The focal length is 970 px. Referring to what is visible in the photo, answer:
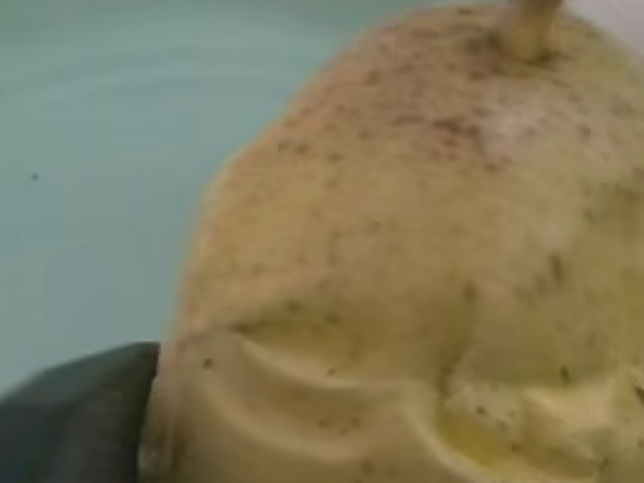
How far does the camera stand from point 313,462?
73 millimetres

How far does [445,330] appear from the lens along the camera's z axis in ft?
0.235

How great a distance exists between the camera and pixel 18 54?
0.193 m

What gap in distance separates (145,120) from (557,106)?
11.8 centimetres

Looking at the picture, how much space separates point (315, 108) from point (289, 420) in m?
0.028

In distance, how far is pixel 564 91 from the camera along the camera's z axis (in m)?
0.080

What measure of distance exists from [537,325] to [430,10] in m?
0.034

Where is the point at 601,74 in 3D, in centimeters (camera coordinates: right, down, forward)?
(2.4, -1.4, 8.3)

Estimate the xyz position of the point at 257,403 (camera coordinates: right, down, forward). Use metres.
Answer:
(-0.005, 0.013, 0.076)

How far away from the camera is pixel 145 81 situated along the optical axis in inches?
7.43

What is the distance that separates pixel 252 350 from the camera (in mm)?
77

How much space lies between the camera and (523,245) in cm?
7.2

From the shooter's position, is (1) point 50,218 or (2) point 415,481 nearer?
(2) point 415,481

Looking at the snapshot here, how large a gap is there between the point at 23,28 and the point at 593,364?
0.155 m

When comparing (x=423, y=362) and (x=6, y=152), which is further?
(x=6, y=152)

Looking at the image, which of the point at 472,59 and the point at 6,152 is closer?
the point at 472,59

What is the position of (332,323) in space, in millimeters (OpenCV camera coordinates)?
(1, 6, 74)

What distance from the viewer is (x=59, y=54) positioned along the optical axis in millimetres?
193

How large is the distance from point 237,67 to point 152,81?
0.054 ft

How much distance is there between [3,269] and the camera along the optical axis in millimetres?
170
